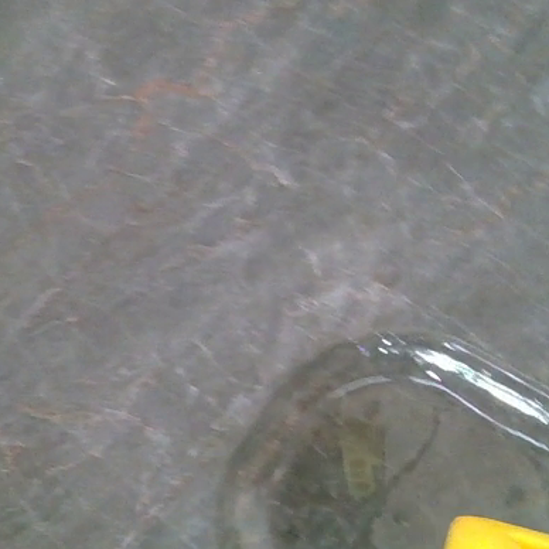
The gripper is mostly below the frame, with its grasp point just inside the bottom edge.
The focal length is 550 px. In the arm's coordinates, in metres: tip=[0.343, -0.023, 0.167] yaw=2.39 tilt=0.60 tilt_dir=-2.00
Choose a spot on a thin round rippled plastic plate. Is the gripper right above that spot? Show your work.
Thin round rippled plastic plate: pixel (401, 435)
Spot straight below the gripper: (281, 456)
Gap right in the picture: about 0.051 m
Gap up in the picture: about 0.009 m
Picture right, in the arm's axes = (cos(yaw), sin(yaw)) = (cos(2.39), sin(2.39)) = (-0.731, 0.683)
Picture up, in the arm's axes = (-sin(yaw), cos(yaw)) = (-0.683, -0.731)
Move = gap right * picture right + gap up * picture up = 0.051 * (-0.731, 0.683) + 0.009 * (-0.683, -0.731) = (-0.043, 0.028) m
Target = tip + move = (0.343, -0.023) + (-0.043, 0.028) = (0.300, 0.005) m
Length of the move = sqrt((-0.043)^2 + 0.028^2) = 0.051 m
Lined up (within 0.02 m)? 0.051 >= 0.02, so no
